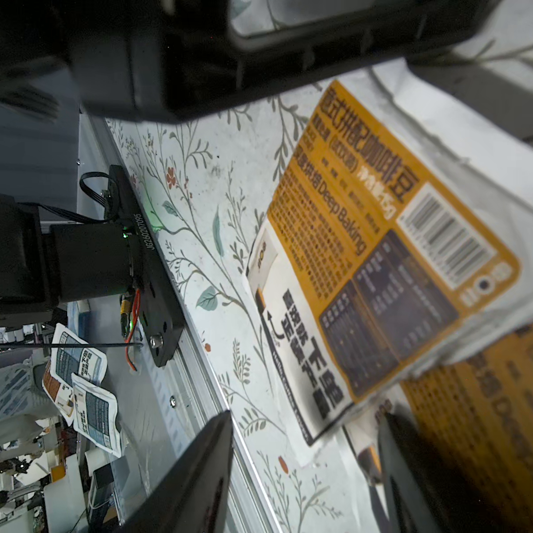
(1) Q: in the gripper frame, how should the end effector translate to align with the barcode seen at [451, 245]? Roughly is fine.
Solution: 3 centimetres right, 6 centimetres up
